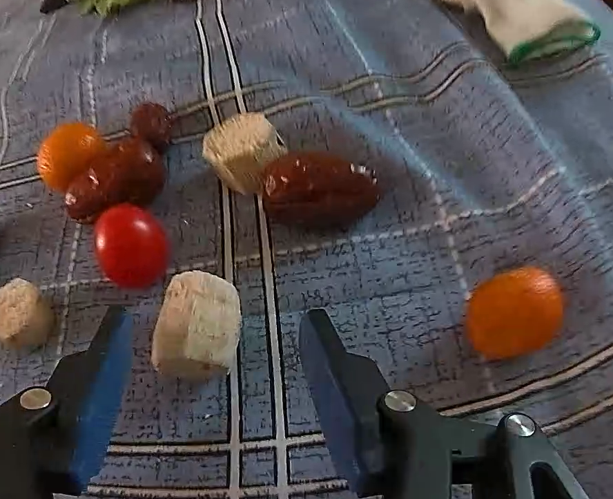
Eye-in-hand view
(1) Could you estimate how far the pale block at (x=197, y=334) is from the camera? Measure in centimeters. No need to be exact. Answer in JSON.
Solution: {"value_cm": 12}
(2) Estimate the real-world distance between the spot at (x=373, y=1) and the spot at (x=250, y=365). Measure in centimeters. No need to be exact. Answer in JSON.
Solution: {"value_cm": 23}
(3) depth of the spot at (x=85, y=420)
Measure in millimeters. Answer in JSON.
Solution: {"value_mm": 69}
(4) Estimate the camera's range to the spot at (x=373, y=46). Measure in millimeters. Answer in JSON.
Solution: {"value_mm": 212}
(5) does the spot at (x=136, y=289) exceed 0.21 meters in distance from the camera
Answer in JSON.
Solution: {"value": false}
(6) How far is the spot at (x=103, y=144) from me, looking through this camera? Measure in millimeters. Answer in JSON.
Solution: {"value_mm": 176}
